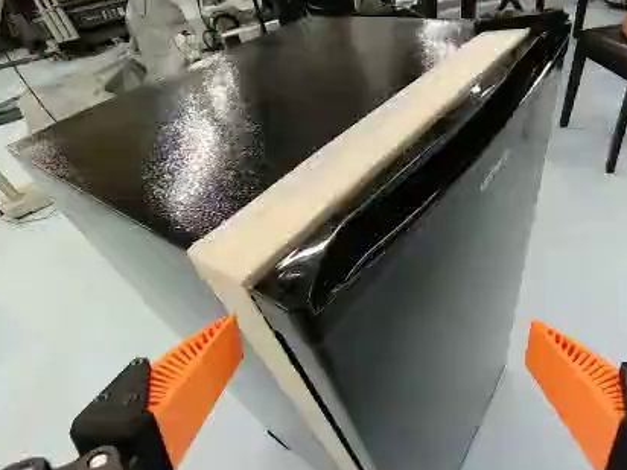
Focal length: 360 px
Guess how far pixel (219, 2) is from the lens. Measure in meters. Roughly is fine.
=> about 2.37 m
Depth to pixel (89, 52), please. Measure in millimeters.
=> about 5275 mm
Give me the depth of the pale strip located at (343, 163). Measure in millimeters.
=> about 250 mm
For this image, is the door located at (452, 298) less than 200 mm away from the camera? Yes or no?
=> no
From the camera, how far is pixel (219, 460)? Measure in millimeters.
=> about 910 mm
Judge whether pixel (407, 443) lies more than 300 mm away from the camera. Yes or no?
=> yes
